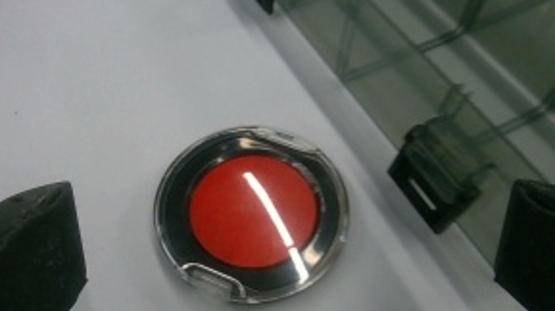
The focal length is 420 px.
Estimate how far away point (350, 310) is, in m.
0.125
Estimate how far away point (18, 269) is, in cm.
6.7
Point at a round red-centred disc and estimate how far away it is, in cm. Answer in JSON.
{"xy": [254, 208], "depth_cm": 13.3}
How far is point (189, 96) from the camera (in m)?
0.164
